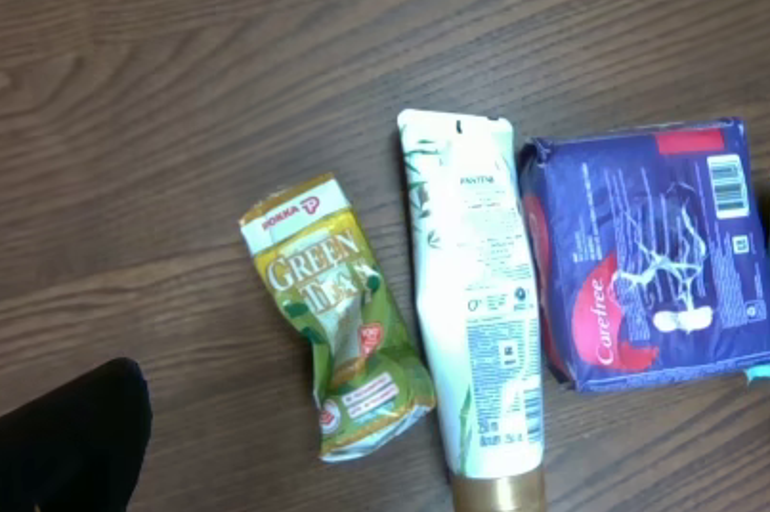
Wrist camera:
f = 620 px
Q1. If I put my fingers on the left side of the white tube, from the camera's view, are they between the white tube and the barcode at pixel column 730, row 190?
A1. no

Q2. If a pan meant to centre the purple pack went the right way but far too far, which edge of the view would the purple pack drift toward, left or right?
A2. left

Q3. Should the camera pan left to bring the purple pack to the centre of the shot?
A3. no

Q4. For a viewer looking at a mirror reflection of this photo, which item sits on the right-hand side, the green packet at pixel column 373, row 392 or the barcode?
A4. the green packet

